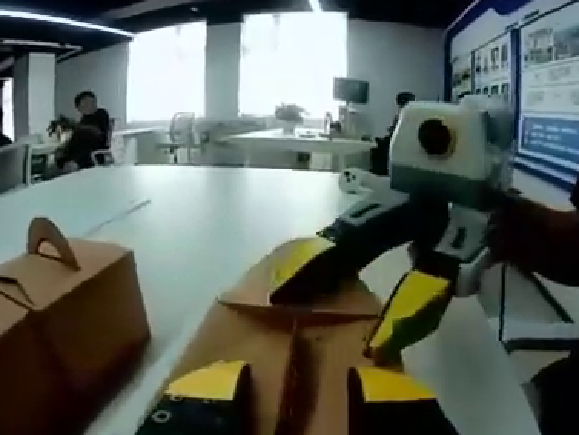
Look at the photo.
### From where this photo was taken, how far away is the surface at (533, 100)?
1532 mm

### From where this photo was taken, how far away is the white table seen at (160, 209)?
596 mm

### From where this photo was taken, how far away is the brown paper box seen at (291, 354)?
119 mm

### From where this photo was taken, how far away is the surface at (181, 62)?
4227 mm

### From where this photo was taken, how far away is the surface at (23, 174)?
1602 mm

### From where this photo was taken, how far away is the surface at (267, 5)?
3784 mm

